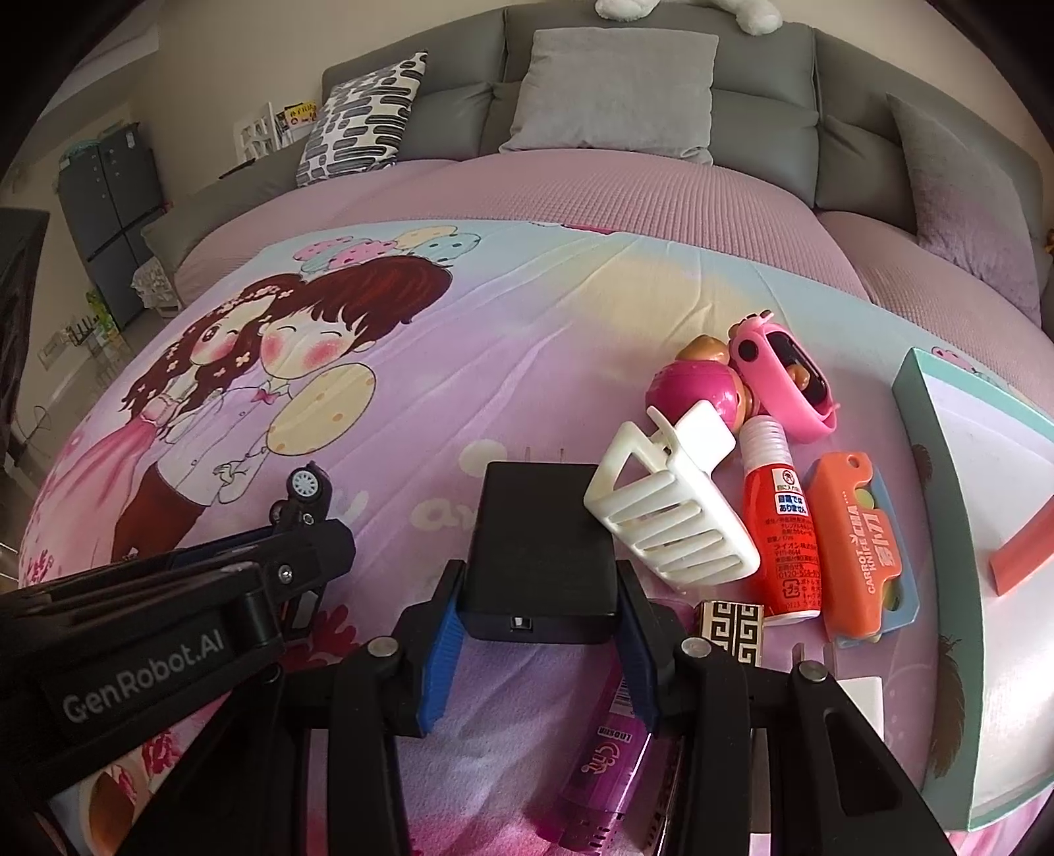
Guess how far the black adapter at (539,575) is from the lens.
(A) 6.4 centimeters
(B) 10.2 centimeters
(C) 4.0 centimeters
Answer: (B) 10.2 centimeters
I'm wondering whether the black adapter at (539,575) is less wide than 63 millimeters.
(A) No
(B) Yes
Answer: (B) Yes
